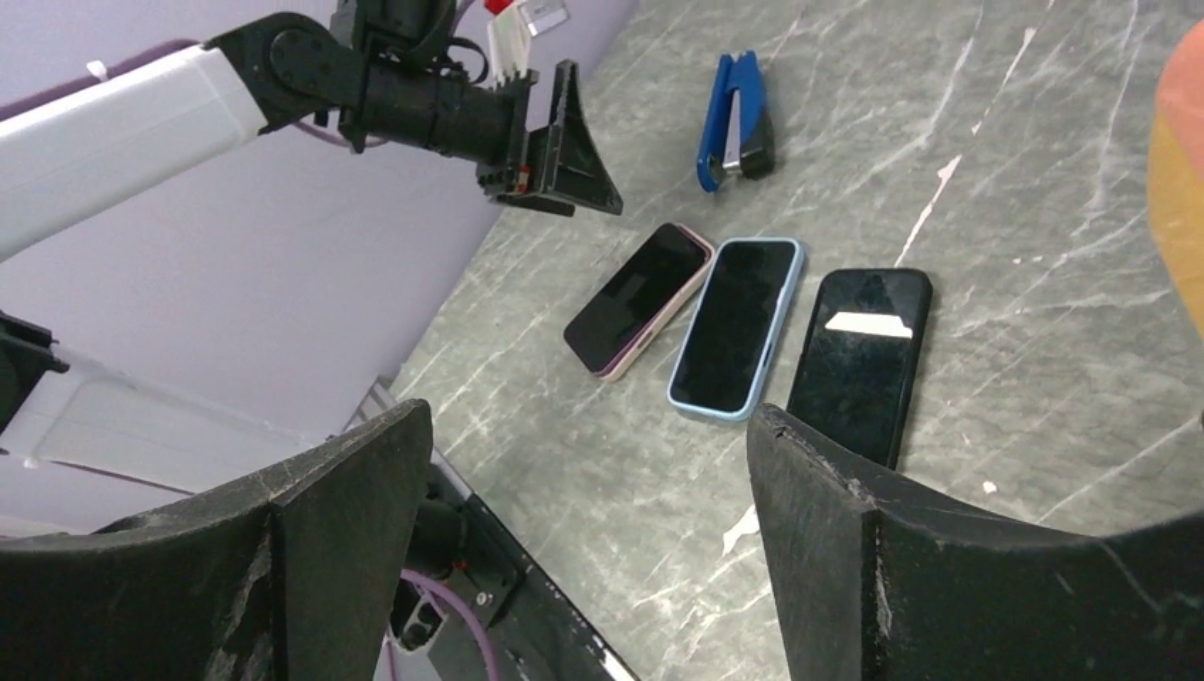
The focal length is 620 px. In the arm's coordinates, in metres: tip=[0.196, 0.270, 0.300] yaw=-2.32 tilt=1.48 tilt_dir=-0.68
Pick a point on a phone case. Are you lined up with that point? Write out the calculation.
Phone case: at (767, 361)
Going straight down, the gripper lands at: (921, 600)
Gap right in the picture ≈ -0.060 m
Gap up in the picture ≈ 0.171 m
Picture right, in the arm's axes = (cos(yaw), sin(yaw)) = (cos(-2.32), sin(-2.32)) = (-0.681, -0.732)
Picture up, in the arm's axes = (-sin(yaw), cos(yaw)) = (0.732, -0.681)
Move = gap right × picture right + gap up × picture up = -0.060 × (-0.681, -0.732) + 0.171 × (0.732, -0.681) = (0.166, -0.073) m
Target = tip + move = (0.196, 0.270) + (0.166, -0.073) = (0.362, 0.197) m
Distance to move = √(0.166² + (-0.073)²) = 0.181 m
Lined up (within 0.02 m)? 0.181 ≥ 0.02, so no
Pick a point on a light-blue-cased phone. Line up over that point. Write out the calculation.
Light-blue-cased phone: at (724, 358)
Going straight down, the gripper lands at: (921, 600)
Gap right in the picture ≈ -0.092 m
Gap up in the picture ≈ 0.182 m
Picture right, in the arm's axes = (cos(yaw), sin(yaw)) = (cos(-2.32), sin(-2.32)) = (-0.681, -0.732)
Picture up, in the arm's axes = (-sin(yaw), cos(yaw)) = (0.732, -0.681)
Move = gap right × picture right + gap up × picture up = -0.092 × (-0.681, -0.732) + 0.182 × (0.732, -0.681) = (0.196, -0.057) m
Target = tip + move = (0.196, 0.270) + (0.196, -0.057) = (0.392, 0.213) m
Distance to move = √(0.196² + (-0.057)²) = 0.204 m
Lined up already (within 0.02 m)? 0.204 ≥ 0.02, so no
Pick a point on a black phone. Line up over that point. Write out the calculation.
Black phone: at (859, 362)
Going straight down, the gripper lands at: (921, 600)
Gap right in the picture ≈ 0.003 m
Gap up in the picture ≈ 0.146 m
Picture right, in the arm's axes = (cos(yaw), sin(yaw)) = (cos(-2.32), sin(-2.32)) = (-0.681, -0.732)
Picture up, in the arm's axes = (-sin(yaw), cos(yaw)) = (0.732, -0.681)
Move = gap right × picture right + gap up × picture up = 0.003 × (-0.681, -0.732) + 0.146 × (0.732, -0.681) = (0.105, -0.102) m
Target = tip + move = (0.196, 0.270) + (0.105, -0.102) = (0.301, 0.168) m
Distance to move = √(0.105² + (-0.102)²) = 0.146 m
Lined up already (within 0.02 m)? 0.146 ≥ 0.02, so no
